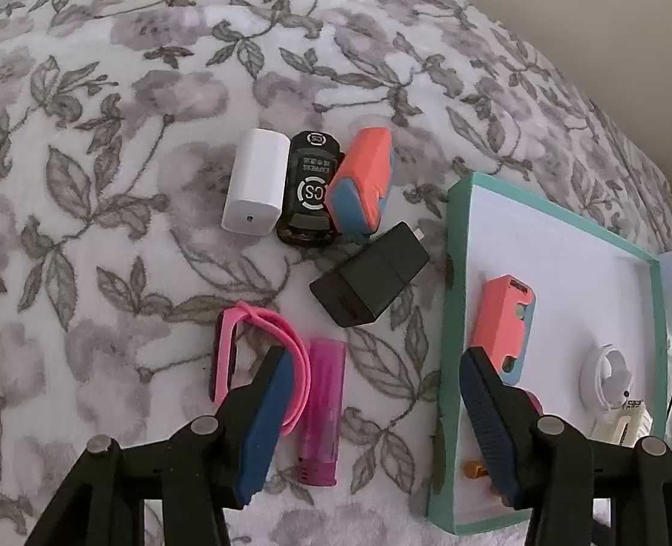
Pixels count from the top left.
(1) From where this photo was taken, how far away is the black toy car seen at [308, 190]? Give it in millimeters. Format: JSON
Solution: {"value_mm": 190}
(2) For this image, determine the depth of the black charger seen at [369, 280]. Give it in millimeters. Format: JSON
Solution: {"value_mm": 173}
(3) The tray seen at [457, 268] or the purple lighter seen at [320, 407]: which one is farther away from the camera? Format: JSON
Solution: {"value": "tray"}
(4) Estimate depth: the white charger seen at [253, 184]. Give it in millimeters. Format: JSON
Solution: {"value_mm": 165}
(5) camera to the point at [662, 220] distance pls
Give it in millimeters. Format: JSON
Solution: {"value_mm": 389}
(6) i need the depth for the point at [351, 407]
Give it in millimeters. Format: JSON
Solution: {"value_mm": 196}
